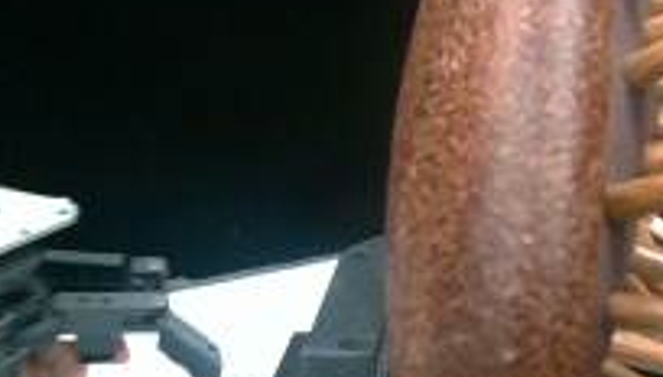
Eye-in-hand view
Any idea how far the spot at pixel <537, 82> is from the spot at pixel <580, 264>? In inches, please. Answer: 0.6 inches.
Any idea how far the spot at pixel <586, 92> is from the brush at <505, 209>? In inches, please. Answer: 0.5 inches.
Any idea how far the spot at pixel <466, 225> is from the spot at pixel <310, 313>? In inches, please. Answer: 19.1 inches.
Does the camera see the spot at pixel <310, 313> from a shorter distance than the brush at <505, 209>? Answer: No.
